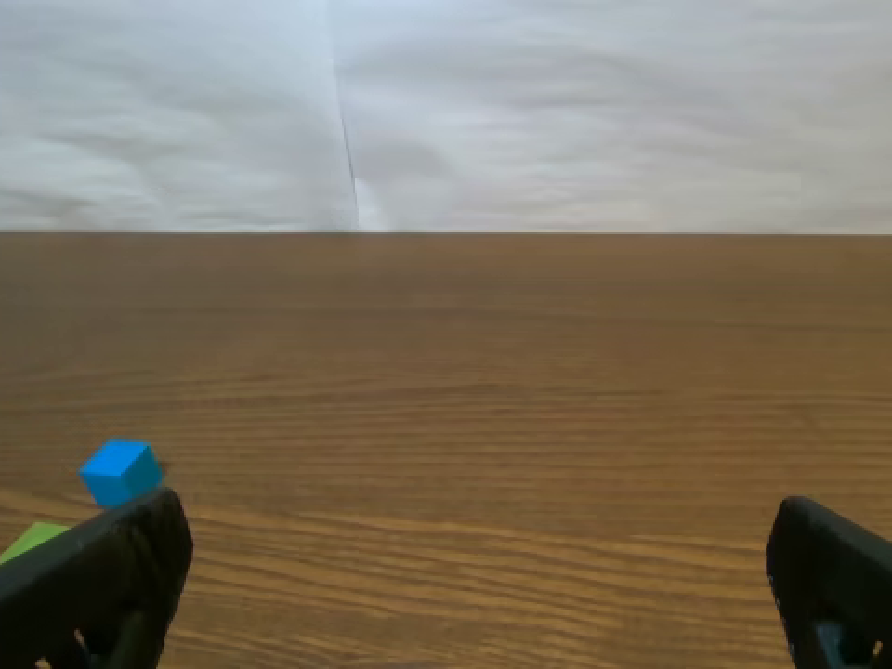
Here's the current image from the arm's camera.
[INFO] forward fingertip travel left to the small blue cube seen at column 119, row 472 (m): 0.18
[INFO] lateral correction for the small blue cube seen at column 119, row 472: left
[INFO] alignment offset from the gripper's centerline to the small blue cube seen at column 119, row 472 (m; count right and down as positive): (-0.20, 0.15)
